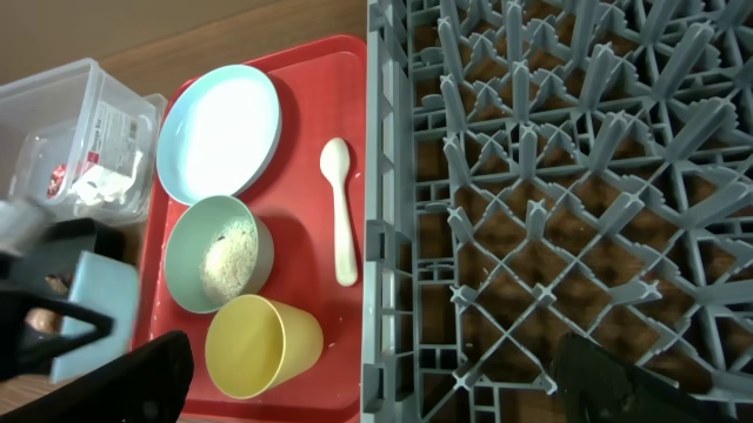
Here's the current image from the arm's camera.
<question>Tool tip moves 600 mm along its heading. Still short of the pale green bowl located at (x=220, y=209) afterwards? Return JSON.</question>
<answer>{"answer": false}</answer>
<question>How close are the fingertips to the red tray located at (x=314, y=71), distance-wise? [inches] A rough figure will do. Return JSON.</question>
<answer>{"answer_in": 16}</answer>
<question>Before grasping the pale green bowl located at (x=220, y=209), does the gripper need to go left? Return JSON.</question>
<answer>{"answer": true}</answer>
